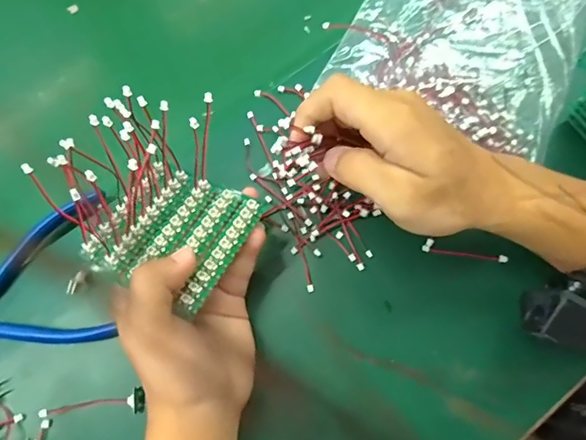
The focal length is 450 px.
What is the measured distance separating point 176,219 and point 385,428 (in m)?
0.188

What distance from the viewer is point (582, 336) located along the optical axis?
255mm

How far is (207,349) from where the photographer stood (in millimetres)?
243

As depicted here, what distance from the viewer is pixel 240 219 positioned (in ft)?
0.866

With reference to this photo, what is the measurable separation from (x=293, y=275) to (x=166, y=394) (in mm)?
116

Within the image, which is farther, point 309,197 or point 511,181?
point 309,197

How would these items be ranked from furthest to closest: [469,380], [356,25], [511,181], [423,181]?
1. [356,25]
2. [469,380]
3. [511,181]
4. [423,181]

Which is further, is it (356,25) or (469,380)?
(356,25)

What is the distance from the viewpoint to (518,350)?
27.9cm

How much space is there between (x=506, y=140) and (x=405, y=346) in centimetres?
16.5

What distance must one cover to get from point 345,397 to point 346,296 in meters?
0.066

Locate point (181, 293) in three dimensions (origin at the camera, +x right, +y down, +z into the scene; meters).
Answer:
(-0.060, 0.040, 0.242)

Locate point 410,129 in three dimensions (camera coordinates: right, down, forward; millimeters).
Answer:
(59, -45, 220)

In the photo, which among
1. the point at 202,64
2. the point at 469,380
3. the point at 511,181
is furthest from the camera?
the point at 202,64

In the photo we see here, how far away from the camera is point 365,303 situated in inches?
11.91

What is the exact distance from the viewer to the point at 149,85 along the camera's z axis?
1.078 m

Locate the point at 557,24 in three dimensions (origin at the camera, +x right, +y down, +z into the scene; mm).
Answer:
(209, -154, 345)

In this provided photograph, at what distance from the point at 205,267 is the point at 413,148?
0.128 metres

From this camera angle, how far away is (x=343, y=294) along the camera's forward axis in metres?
0.304

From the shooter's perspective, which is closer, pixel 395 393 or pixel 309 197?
pixel 395 393

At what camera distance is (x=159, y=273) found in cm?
22.7

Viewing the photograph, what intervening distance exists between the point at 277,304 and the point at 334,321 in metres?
0.040

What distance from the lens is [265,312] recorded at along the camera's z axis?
30.5 centimetres
